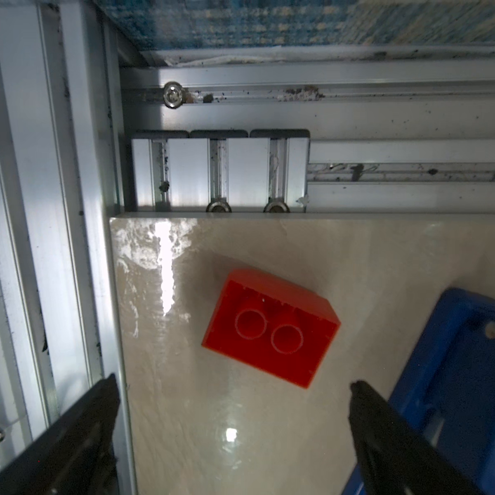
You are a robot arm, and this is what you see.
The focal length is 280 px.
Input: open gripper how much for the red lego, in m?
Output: 0.047m
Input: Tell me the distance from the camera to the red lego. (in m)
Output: 0.113m
